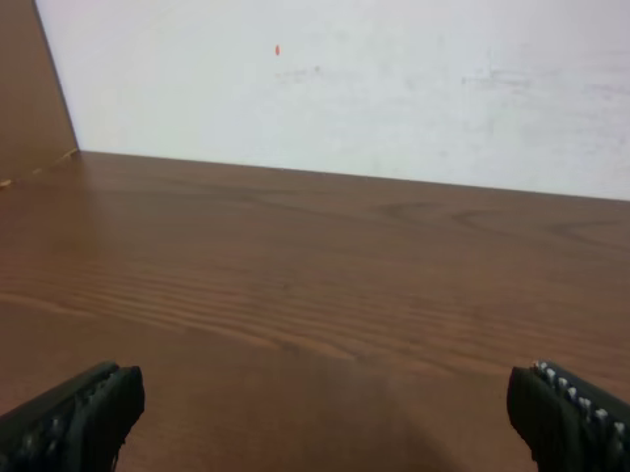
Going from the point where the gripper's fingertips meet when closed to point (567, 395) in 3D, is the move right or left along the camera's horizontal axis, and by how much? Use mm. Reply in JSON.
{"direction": "right", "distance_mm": 48}

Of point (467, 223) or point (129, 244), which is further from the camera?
point (467, 223)

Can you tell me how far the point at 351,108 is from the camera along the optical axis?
1.904 ft

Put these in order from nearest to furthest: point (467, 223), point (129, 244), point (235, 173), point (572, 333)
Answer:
point (572, 333) < point (129, 244) < point (467, 223) < point (235, 173)

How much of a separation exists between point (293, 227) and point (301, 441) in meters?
0.267

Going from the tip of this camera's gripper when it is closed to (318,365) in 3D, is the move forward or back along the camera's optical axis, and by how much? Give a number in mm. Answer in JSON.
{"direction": "forward", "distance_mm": 224}

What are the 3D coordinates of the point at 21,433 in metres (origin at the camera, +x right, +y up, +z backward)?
(-0.046, -0.031, -0.067)

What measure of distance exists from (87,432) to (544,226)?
1.708 feet

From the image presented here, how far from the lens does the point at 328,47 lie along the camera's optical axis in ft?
1.805

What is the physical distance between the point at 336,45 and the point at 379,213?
0.735 feet

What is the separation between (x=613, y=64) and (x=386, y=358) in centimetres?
44.6

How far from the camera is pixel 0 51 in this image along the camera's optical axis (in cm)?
56.9

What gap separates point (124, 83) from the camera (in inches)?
25.22

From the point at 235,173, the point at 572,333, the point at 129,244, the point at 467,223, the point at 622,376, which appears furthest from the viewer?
the point at 235,173

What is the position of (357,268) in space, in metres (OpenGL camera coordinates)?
(0.043, -0.032, -0.426)

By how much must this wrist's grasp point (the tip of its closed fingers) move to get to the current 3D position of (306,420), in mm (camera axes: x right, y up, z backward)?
(-8, -87, -184)

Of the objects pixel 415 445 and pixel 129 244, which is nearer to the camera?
pixel 415 445

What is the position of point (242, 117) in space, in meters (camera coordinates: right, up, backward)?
(-0.105, 0.173, -0.623)

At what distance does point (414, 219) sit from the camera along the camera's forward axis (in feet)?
1.678

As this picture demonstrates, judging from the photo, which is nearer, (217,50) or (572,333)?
(572,333)

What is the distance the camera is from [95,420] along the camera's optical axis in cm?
8.7

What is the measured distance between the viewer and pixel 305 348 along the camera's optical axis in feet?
1.094

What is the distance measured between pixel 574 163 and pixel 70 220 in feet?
2.086

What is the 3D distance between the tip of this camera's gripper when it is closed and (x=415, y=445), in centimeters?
20.3

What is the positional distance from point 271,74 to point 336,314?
368 millimetres

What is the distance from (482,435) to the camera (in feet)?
0.878

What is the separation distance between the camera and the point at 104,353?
33.0cm
